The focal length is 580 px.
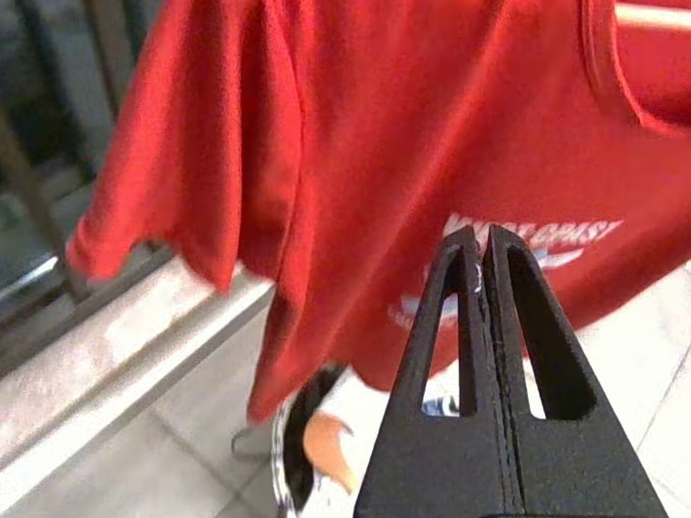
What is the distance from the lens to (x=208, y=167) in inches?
10.68

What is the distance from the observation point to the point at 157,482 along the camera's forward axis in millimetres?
1053

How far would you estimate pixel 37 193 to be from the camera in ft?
2.378

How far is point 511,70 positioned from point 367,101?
6.7cm

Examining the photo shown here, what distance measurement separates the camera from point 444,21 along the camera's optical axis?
23.8 centimetres

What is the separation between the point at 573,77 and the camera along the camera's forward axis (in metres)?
0.253

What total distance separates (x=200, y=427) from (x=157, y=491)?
0.412ft

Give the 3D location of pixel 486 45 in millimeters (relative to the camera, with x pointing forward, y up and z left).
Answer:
(241, 91, -61)

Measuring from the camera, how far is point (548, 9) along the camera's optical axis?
0.762ft

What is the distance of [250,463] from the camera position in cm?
109.2

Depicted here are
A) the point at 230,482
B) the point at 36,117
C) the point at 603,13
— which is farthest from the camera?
the point at 230,482

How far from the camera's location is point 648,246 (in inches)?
14.75

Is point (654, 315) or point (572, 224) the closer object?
point (572, 224)

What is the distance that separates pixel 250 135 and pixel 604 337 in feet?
4.210

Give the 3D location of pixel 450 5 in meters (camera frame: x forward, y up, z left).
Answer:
(0.233, 0.103, -0.043)

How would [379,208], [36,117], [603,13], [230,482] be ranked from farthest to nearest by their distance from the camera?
[230,482], [36,117], [379,208], [603,13]

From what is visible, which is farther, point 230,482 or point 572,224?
point 230,482

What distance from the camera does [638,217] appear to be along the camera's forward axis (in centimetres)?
33.8

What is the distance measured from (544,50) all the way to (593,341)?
1225mm

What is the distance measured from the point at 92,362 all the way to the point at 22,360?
0.085 m

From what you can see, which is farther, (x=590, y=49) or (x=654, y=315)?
(x=654, y=315)

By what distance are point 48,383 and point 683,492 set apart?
1.240 metres

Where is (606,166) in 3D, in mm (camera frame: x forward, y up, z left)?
(295, 50, -141)
